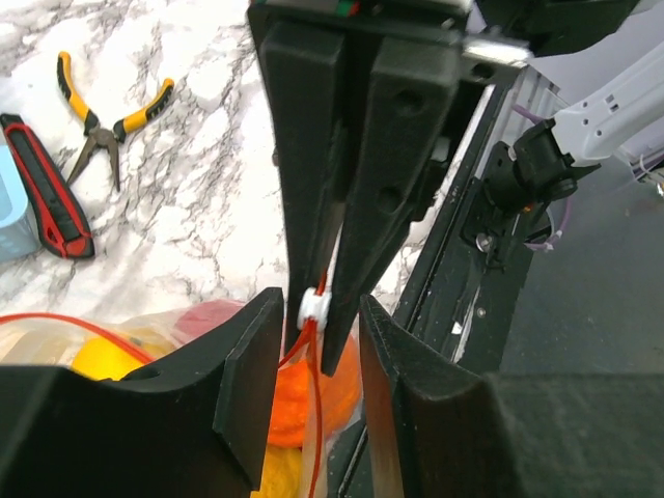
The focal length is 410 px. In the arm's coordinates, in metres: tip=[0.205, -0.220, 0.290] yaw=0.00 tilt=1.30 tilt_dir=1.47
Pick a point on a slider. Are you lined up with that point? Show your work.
Slider: pixel (311, 306)
Where the gripper would land, going straight down: (317, 305)
Error right in the picture ≈ -0.003 m
Error up in the picture ≈ -0.001 m
Picture right, in the arm's axes = (cos(yaw), sin(yaw)) = (cos(0.00), sin(0.00)) = (1.000, 0.000)
Picture up, in the arm's axes = (-sin(yaw), cos(yaw)) = (0.000, 1.000)
Move = error right × picture right + error up × picture up = -0.003 × (1.000, 0.000) + (-0.001) × (0.000, 1.000) = (-0.003, -0.001) m
Goal = tip + move = (0.205, -0.220) + (-0.003, -0.001) = (0.202, -0.221) m
Length of the move = √((-0.003)² + (-0.001)²) = 0.003 m
Lined up (within 0.02 m)? 0.003 < 0.02, so yes
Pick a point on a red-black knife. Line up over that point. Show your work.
Red-black knife: pixel (42, 197)
Where the gripper would land, going straight down: (317, 305)
Error right in the picture ≈ -0.188 m
Error up in the picture ≈ 0.149 m
Picture right, in the arm's axes = (cos(yaw), sin(yaw)) = (cos(0.00), sin(0.00)) = (1.000, 0.000)
Picture up, in the arm's axes = (-sin(yaw), cos(yaw)) = (0.000, 1.000)
Move = error right × picture right + error up × picture up = -0.188 × (1.000, 0.000) + 0.149 × (0.000, 1.000) = (-0.188, 0.149) m
Goal = tip + move = (0.205, -0.220) + (-0.188, 0.149) = (0.017, -0.071) m
Length of the move = √((-0.188)² + 0.149²) = 0.240 m
Lined up before the move (within 0.02 m)? 0.240 ≥ 0.02, so no
